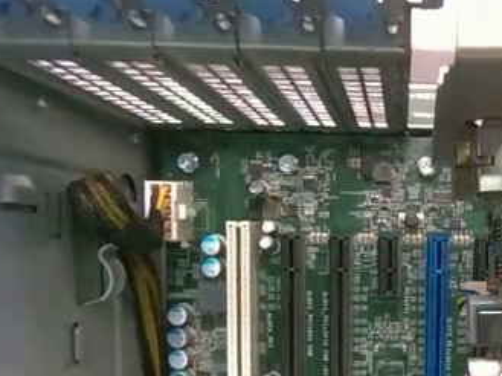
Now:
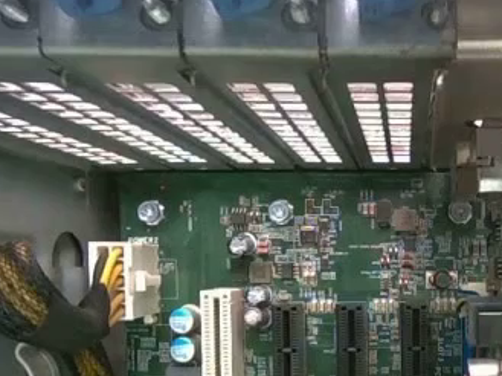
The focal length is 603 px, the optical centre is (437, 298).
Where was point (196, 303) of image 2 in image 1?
[222, 232]
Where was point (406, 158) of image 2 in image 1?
[384, 124]
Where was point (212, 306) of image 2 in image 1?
[235, 233]
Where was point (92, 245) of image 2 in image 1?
[147, 183]
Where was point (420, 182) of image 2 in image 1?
[396, 144]
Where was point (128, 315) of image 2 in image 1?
[173, 236]
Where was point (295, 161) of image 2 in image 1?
[300, 124]
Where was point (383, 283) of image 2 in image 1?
[366, 221]
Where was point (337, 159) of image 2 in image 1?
[333, 124]
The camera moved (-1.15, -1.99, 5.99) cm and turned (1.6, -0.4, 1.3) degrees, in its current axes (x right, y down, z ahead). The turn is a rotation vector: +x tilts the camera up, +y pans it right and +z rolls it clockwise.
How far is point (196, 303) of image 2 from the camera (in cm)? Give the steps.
In image 1: (222, 232)
Lens distortion: small
With the camera's turn undone = (222, 232) rotated by (-1.6, 0.4, -1.3) degrees = (226, 254)
Parallax in y = 254 - 303 = -49 px
Pixels from centre = 254 - 298 = -44 px
Depth = (focal length * move down - pixels from centre * move ahead) / parallax = (603 * (-1.99) - (-44) * 5.99) / (-49) = (-1199.97 - (-263.56)) / (-49) = -936.41 / (-49) = 19.1 cm
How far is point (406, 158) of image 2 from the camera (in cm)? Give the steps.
In image 1: (384, 124)
Lens distortion: small
With the camera's turn undone = (384, 124) rotated by (-1.6, 0.4, -1.3) degrees = (385, 143)
Parallax in x = 385 - 406 = -21 px
Pixels from centre = 385 - 437 = -52 px
Depth = (focal length * move right - pixels from centre * move ahead) / parallax = (603 * (-1.15) - (-52) * 5.99) / (-21) = (-693.45 - (-311.48)) / (-21) = -381.97 / (-21) = 18.2 cm
